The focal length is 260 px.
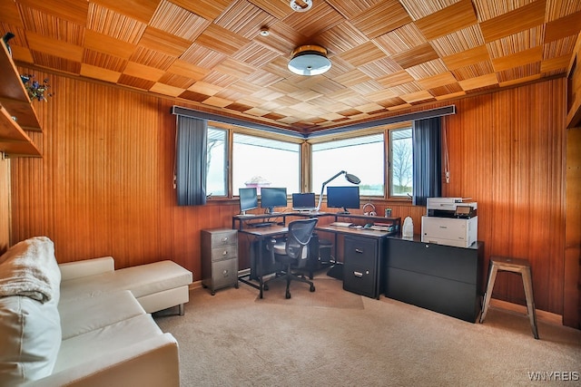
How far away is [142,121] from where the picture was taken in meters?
3.21

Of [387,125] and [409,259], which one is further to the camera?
[387,125]

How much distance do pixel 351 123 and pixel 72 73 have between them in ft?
12.3

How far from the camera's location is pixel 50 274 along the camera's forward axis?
5.87 feet

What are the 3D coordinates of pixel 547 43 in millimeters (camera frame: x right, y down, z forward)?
(2068, -1204, 2119)

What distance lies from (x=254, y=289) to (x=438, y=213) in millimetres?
2504

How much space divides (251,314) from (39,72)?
3.24 meters

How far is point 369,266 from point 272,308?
133 cm

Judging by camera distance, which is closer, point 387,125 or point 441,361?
point 441,361

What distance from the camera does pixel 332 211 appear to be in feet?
15.6

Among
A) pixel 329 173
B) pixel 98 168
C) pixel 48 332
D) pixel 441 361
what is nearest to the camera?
pixel 48 332

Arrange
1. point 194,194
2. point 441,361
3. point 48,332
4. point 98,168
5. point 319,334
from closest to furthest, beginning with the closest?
point 48,332, point 441,361, point 319,334, point 98,168, point 194,194

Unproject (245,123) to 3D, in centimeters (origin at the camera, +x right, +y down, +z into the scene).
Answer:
(-70, -109, 411)

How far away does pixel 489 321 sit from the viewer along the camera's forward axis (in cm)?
275

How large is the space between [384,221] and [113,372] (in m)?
3.53

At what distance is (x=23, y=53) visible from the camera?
229 centimetres

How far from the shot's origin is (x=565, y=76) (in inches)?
103

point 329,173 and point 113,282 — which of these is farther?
point 329,173

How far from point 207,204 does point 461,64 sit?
3396mm

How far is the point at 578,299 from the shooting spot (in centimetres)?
255

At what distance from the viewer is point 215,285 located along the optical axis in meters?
3.45

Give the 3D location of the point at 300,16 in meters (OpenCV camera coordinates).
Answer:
(0.07, -1.24, 1.84)

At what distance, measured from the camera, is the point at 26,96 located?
164cm
